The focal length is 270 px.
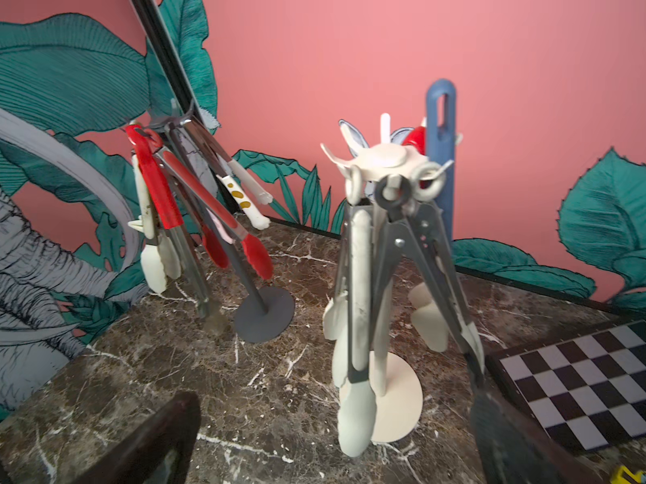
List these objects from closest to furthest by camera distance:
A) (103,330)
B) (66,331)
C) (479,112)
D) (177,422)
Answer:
(177,422) → (479,112) → (66,331) → (103,330)

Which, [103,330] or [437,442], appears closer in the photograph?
[437,442]

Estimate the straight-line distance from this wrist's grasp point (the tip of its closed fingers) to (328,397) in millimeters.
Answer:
428

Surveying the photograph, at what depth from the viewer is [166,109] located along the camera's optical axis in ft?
2.43

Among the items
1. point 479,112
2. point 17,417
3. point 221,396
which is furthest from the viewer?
point 17,417

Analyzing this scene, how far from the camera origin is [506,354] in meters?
0.44

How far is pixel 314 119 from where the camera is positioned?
0.63 m

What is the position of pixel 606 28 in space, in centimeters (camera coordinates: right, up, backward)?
(35.8, 25.2, -33.8)

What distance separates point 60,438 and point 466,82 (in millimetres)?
922

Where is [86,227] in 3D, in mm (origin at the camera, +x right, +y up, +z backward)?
(-540, 31, -638)

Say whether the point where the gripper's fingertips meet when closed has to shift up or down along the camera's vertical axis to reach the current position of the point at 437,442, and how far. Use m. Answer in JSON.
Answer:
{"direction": "down", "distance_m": 0.231}

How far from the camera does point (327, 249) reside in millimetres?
737

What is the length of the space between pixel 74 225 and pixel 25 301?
0.553 ft

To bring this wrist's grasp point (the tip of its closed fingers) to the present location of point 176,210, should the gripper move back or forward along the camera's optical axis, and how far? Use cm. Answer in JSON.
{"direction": "forward", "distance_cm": 27.8}

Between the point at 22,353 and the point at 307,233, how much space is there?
0.67 meters

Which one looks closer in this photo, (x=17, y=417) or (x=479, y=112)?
(x=479, y=112)

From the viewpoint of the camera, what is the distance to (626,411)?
36.1 centimetres

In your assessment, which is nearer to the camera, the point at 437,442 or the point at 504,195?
the point at 437,442

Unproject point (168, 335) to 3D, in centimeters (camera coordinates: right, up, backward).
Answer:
(-35.1, -19.9, -62.3)

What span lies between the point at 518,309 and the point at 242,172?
565mm

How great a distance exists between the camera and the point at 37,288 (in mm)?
588

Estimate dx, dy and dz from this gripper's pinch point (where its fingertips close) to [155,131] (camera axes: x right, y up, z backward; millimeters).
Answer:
(-204, 176, -240)

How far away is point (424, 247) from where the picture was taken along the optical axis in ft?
0.61

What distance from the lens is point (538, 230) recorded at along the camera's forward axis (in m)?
0.52

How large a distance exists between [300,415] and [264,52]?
67.4cm

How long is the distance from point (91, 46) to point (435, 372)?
0.91 metres

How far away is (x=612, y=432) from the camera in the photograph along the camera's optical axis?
34.8 centimetres
